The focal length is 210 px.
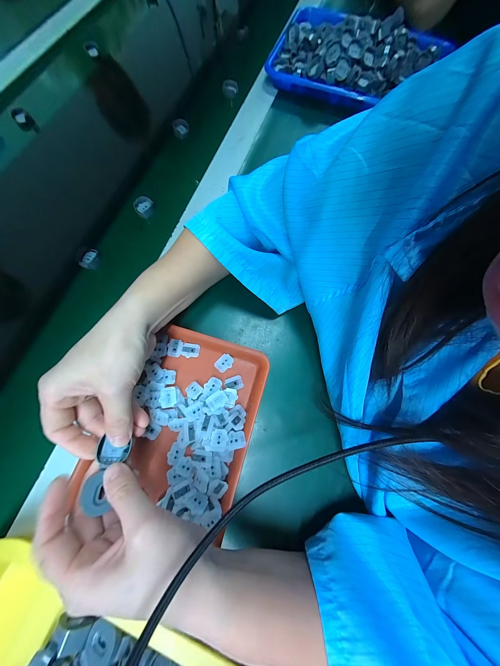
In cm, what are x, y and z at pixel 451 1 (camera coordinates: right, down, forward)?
(40.2, -66.0, 42.0)

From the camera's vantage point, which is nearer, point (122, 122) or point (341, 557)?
point (341, 557)

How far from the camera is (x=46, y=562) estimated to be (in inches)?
5.13

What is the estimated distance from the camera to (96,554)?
138 millimetres

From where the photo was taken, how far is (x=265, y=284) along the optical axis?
0.821 feet

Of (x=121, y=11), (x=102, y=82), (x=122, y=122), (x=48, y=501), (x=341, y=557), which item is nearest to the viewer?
(x=48, y=501)

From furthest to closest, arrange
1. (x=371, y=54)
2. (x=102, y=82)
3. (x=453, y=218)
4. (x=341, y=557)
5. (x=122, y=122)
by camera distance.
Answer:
1. (x=122, y=122)
2. (x=102, y=82)
3. (x=371, y=54)
4. (x=341, y=557)
5. (x=453, y=218)

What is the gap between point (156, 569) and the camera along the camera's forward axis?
12.8 cm

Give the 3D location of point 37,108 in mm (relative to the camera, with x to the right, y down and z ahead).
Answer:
(-802, -849, 797)

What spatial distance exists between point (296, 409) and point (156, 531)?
0.169 metres

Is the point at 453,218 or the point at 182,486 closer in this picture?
the point at 453,218

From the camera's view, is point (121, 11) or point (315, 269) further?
point (121, 11)

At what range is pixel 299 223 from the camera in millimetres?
204

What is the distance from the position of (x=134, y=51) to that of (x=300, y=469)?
1432 mm

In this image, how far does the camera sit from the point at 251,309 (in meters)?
0.285

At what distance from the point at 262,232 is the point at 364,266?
10.6 centimetres

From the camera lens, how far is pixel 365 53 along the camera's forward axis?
362 mm

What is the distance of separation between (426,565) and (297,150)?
37.1cm

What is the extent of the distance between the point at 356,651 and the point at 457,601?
7.9 centimetres

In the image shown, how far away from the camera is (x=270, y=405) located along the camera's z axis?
0.256m

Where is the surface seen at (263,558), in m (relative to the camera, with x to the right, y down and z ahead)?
(0.012, 0.186, 0.174)

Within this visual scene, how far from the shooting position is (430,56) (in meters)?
0.398

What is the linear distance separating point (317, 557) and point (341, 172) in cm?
32.1
